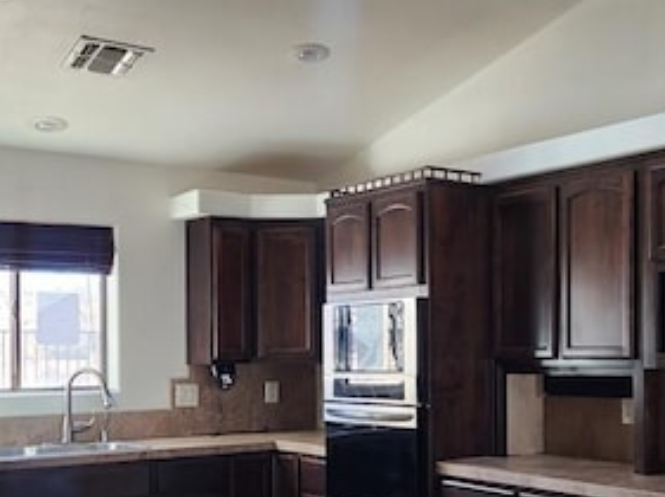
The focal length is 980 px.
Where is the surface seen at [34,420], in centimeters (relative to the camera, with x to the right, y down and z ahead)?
(-143, 84, 493)

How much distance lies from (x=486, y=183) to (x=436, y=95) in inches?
31.9

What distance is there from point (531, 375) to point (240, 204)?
6.14 feet

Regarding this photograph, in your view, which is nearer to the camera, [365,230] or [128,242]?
[365,230]

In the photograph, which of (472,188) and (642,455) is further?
(472,188)

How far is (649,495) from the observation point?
302cm

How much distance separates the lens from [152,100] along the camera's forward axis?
459cm

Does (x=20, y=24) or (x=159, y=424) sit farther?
(x=159, y=424)

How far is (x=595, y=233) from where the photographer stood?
3.65 m

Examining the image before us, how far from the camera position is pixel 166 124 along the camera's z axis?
192 inches

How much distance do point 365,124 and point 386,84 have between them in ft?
1.54

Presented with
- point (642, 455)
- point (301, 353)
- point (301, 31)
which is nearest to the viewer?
point (642, 455)

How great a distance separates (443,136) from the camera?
480 cm

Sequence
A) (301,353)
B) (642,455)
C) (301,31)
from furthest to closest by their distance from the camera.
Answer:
(301,353) > (301,31) > (642,455)

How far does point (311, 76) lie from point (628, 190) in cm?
160

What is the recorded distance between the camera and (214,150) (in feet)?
17.3

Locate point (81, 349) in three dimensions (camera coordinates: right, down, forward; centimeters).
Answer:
(-126, 52, 519)

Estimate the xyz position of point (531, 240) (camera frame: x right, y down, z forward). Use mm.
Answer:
(812, -35, 3971)

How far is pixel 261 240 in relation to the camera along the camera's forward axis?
5238 mm

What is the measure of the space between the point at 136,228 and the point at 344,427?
5.50 feet

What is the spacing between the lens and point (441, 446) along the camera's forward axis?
3.95 metres

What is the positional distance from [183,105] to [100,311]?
1252mm

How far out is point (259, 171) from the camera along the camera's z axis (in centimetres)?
568
